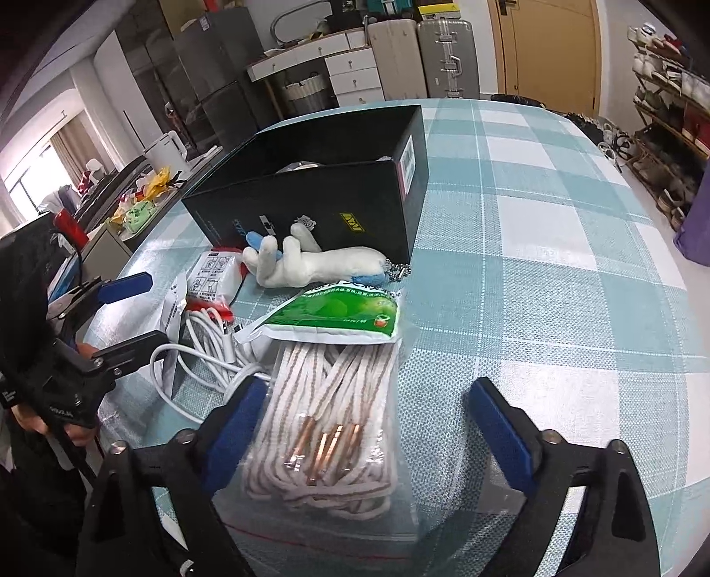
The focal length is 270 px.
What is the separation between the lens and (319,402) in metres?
0.10

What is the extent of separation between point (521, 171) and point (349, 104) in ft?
6.21

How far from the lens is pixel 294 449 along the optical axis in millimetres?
88

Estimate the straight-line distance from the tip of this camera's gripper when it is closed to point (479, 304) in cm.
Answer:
7.4

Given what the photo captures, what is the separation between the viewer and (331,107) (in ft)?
5.44

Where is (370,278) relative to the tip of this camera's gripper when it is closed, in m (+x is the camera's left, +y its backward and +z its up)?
(0.000, -0.019, 0.052)

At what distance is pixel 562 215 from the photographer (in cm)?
17.2

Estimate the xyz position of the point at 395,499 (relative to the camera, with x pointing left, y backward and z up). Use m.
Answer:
(-0.012, -0.097, -0.083)

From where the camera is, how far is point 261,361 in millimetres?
135

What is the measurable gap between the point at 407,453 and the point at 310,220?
0.462 feet

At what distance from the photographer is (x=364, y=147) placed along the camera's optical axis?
0.708 ft

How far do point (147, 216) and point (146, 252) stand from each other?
601 mm

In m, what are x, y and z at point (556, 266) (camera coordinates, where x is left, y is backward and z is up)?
(-0.124, -0.147, 0.027)

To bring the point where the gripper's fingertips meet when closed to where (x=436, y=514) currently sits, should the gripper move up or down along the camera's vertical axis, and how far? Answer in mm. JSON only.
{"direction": "down", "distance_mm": 53}

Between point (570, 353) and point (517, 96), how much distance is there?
4.515 ft

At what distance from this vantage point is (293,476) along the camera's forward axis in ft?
0.27

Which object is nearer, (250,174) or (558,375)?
(558,375)

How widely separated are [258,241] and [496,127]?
0.35 meters

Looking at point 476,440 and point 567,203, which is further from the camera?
point 567,203

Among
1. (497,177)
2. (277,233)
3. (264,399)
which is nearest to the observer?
(264,399)

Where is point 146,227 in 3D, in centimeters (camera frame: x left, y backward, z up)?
(74.5, -65.6, 27.0)

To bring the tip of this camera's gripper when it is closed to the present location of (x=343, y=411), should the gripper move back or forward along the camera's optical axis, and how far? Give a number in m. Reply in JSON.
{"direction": "back", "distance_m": 0.033}

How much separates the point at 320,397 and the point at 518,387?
93mm

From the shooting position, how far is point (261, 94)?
1575mm

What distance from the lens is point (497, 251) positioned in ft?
0.54

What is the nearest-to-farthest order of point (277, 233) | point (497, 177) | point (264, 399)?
point (264, 399), point (277, 233), point (497, 177)

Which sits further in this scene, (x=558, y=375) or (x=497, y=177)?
(x=497, y=177)
